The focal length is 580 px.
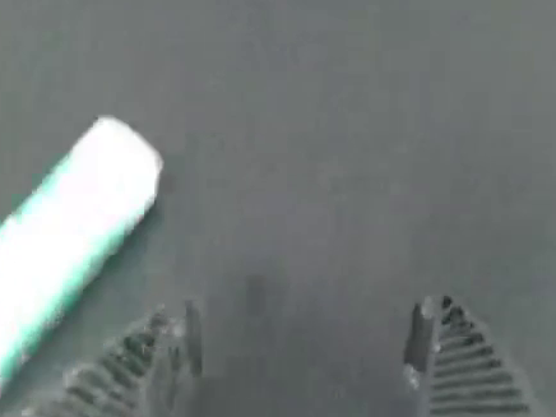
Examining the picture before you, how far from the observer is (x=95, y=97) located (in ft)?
0.540

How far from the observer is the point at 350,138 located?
7.24 inches

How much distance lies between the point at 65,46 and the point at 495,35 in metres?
0.144

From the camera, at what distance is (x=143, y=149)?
161mm

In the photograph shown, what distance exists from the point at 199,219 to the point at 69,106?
0.162 feet

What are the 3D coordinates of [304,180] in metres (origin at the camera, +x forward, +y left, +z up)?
(0.178, -0.008, 0.009)

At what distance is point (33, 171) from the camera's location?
15.9 centimetres

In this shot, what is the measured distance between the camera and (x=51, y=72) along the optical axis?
163 mm

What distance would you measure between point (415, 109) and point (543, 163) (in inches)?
1.96

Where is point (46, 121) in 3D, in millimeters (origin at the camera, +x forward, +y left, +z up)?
(161, 66, 25)

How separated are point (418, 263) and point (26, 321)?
11.6 cm

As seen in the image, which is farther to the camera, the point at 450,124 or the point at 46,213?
the point at 450,124

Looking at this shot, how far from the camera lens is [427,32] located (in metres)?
0.199

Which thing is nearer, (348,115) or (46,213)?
(46,213)

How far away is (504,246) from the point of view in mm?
193

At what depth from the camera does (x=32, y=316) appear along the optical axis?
14.3 centimetres

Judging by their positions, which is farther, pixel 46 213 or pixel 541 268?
pixel 541 268
